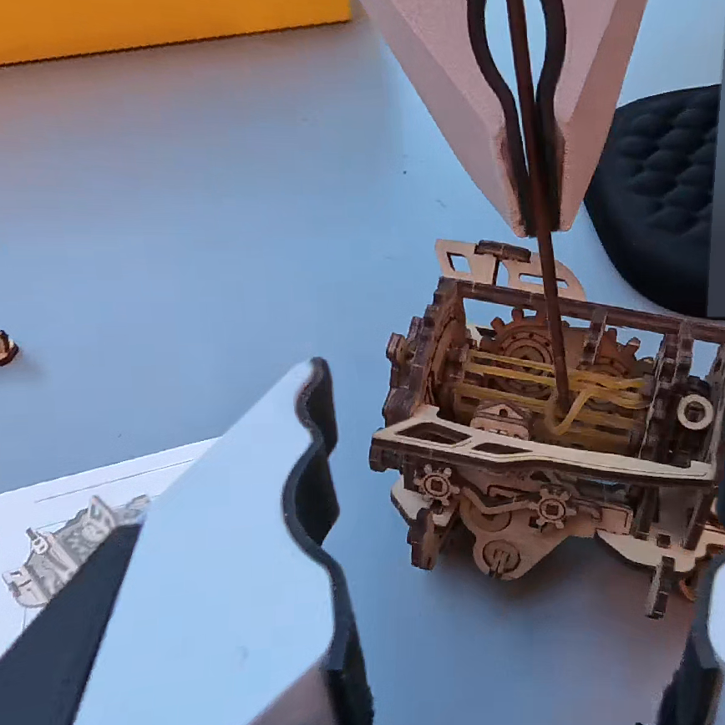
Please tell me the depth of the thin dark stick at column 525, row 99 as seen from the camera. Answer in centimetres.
around 13 centimetres
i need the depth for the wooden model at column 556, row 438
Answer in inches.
around 6 inches
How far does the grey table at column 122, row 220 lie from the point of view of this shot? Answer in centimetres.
around 32 centimetres
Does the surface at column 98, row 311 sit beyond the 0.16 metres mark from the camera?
yes
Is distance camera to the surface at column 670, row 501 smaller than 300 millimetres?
yes
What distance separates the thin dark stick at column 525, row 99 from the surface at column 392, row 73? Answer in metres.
around 0.25 metres
